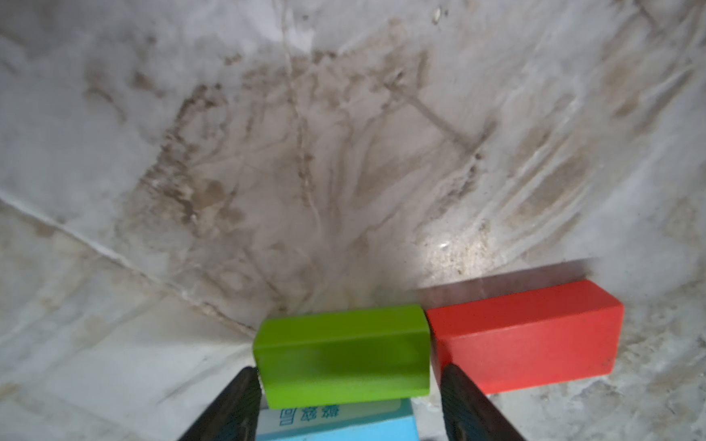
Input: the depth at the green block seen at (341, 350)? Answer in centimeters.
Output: The green block seen at (341, 350) sits about 9.1 cm away.
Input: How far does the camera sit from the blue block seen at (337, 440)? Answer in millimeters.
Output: About 107 mm from the camera.
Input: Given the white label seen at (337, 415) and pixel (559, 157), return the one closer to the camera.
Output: Going with pixel (559, 157).
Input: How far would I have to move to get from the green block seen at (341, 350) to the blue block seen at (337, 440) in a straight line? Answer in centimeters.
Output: 4.4 cm or so.
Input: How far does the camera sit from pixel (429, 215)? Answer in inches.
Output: The depth is 3.6 in.
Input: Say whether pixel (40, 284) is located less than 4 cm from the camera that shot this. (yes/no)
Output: No
